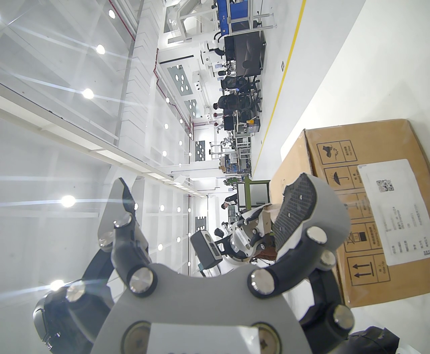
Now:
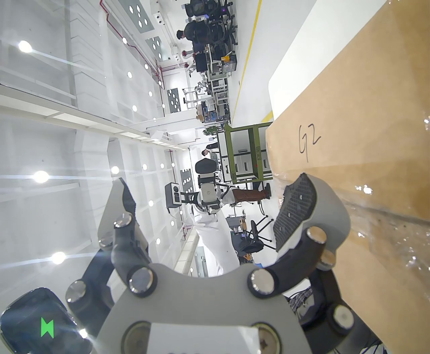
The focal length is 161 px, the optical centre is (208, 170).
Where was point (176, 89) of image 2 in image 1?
[203, 141]
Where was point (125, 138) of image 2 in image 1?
[151, 178]
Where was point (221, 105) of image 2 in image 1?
[243, 159]
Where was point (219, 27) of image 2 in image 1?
[247, 98]
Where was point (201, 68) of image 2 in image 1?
[228, 127]
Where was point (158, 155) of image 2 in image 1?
[177, 198]
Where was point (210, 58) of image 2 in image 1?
[236, 120]
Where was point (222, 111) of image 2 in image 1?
[244, 165]
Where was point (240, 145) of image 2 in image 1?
[258, 198]
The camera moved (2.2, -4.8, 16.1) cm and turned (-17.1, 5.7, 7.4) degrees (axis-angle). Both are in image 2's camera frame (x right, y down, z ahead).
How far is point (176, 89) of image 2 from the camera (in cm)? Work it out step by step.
Match in image 1: (203, 141)
Lens distortion: small
Without the rotation = (203, 141) rotated by (17.1, -5.7, -7.4) degrees = (178, 89)
Parallax in x = 178 - 176 = 2 px, too small to triangulate
Depth ≈ 647.0 cm
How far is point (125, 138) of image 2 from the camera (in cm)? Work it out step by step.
Match in image 1: (151, 178)
Lens distortion: small
Without the rotation = (151, 178) rotated by (17.1, -5.7, -7.4) degrees = (129, 138)
Parallax in x = 129 - 125 = 4 px, too small to triangulate
Depth ≈ 496.6 cm
